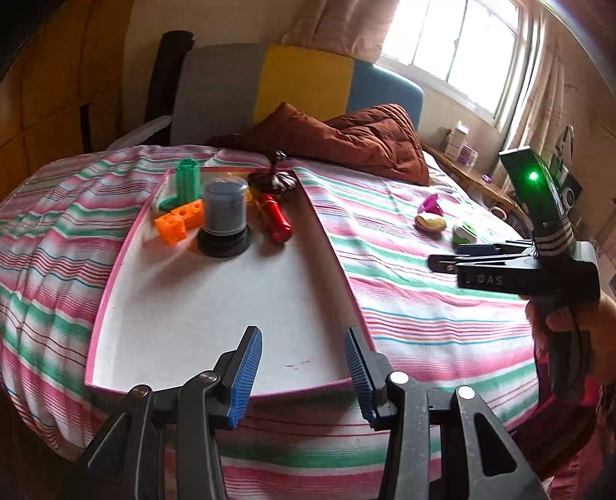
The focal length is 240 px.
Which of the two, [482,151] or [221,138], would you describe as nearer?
[221,138]

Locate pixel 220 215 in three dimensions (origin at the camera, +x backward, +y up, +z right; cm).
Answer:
(-19.4, 4.7, -7.2)

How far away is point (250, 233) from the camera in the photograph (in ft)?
0.78

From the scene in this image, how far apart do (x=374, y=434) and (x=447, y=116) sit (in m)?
1.68

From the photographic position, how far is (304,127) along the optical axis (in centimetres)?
40.0

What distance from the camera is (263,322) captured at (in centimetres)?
17.8

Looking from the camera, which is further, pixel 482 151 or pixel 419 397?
pixel 482 151

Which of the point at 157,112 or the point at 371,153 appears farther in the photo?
the point at 157,112

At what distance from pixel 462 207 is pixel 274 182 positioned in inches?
21.17

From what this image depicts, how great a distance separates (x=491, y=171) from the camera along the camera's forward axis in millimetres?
1273

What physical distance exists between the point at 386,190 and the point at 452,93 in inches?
53.04

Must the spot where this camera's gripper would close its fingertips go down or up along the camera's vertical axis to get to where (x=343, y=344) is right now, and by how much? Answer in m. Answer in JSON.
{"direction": "down", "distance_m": 0.024}

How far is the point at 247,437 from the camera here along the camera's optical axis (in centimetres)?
11.9

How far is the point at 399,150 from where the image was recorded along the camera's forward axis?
0.53 m

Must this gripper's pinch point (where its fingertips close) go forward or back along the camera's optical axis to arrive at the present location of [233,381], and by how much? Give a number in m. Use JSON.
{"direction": "back", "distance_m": 0.061}

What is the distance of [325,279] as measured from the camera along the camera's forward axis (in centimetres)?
21.9

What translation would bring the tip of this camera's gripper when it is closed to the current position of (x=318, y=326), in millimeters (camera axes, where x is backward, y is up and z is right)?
(-54, -11, 13)

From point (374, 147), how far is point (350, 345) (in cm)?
48.8

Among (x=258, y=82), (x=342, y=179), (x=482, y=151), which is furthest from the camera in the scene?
(x=482, y=151)

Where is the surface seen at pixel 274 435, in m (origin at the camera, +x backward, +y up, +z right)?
(-0.123, -0.106, -0.018)

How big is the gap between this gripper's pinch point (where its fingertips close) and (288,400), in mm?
55

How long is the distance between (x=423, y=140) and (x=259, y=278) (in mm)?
1490

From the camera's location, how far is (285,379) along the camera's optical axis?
149 mm

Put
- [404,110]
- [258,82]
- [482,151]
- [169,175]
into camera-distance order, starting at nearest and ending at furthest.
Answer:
[169,175] → [404,110] → [258,82] → [482,151]

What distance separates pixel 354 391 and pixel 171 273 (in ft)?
0.59

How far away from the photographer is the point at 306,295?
0.670 feet

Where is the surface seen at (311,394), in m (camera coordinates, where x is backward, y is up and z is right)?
(-0.145, -0.086, 0.006)
